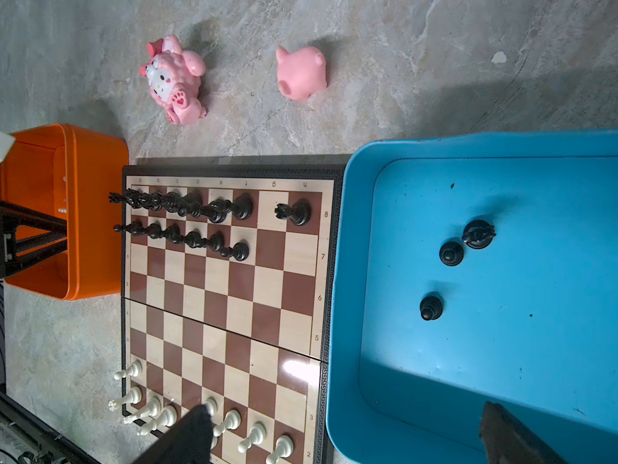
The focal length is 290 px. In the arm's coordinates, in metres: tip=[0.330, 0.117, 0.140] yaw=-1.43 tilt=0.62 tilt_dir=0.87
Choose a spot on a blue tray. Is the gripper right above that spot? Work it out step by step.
Blue tray: at (591, 335)
Spot straight below the gripper: (417, 325)
Offset right in the picture ≈ 0.100 m
Offset up in the picture ≈ 0.005 m, ignoring height (the point only appears below the landing spot because of the viewpoint)
Picture right, in the arm's axes = (cos(yaw), sin(yaw)) = (cos(-1.43), sin(-1.43)) = (0.140, -0.990)
Picture up, in the arm's axes = (-sin(yaw), cos(yaw)) = (0.990, 0.140)
Move = offset right × picture right + offset up × picture up = 0.100 × (0.140, -0.990) + 0.005 × (0.990, 0.140) = (0.019, -0.098) m
Goal = tip + move = (0.330, 0.117) + (0.019, -0.098) = (0.349, 0.019) m
Length of the move = √(0.019² + (-0.098)²) = 0.100 m
Lined up (within 0.02 m)? 0.100 ≥ 0.02, so no
